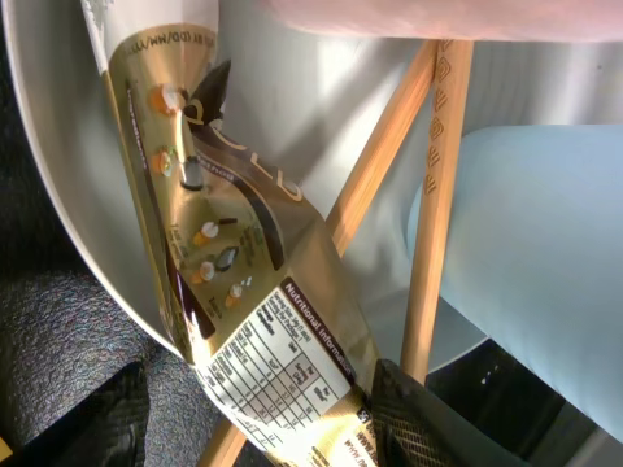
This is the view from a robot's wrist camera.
side offset the plate near (312, 82) (meters) ... right: 0.014
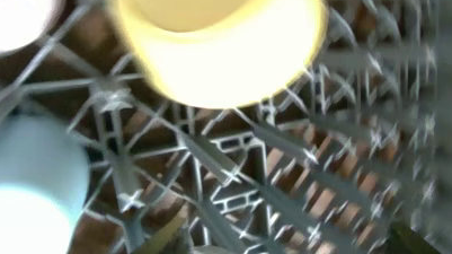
side offset the cup near (219, 8) (meters) ... left: 0.029
